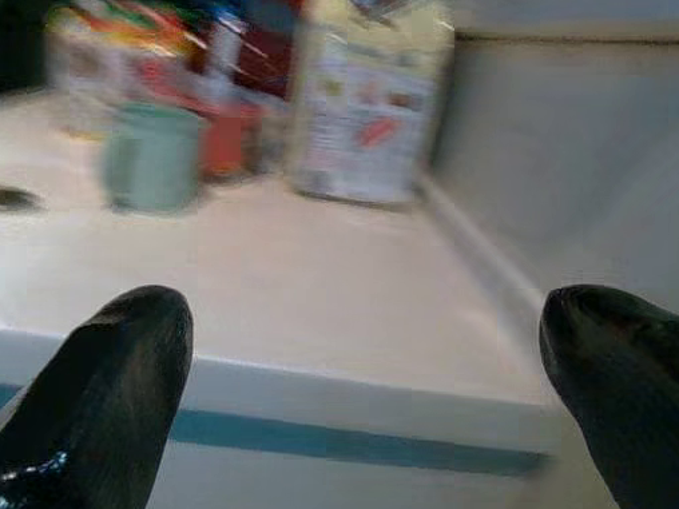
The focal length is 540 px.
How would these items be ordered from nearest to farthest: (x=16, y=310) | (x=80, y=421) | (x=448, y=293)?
(x=80, y=421)
(x=16, y=310)
(x=448, y=293)

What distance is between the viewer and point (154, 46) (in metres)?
0.647

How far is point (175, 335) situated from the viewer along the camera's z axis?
0.303ft

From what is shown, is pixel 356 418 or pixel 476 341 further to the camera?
pixel 476 341

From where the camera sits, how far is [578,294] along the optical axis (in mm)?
94

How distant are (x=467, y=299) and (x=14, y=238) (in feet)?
1.126

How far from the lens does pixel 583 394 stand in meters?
0.091

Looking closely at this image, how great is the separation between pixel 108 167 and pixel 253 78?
0.253 meters

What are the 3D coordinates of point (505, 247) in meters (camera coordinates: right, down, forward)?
(0.136, -0.005, 0.448)

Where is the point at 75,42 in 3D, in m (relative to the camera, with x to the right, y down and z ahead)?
(-0.309, -0.249, 0.627)

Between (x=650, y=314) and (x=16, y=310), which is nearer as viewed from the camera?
(x=650, y=314)

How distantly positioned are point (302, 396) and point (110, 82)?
0.509 m

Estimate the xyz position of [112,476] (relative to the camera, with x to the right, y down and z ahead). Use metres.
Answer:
(-0.029, 0.028, 0.067)

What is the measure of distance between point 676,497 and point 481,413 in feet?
0.904

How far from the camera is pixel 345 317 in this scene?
37.4 centimetres

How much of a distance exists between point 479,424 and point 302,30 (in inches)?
17.85

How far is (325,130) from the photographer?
60.1cm

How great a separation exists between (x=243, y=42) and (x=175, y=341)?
0.631 metres

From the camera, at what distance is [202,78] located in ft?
2.166

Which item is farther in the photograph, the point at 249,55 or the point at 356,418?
the point at 249,55

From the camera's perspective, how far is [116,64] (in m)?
0.639

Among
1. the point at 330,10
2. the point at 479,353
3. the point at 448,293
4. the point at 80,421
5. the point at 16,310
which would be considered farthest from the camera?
the point at 330,10

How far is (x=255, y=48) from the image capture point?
25.91 inches
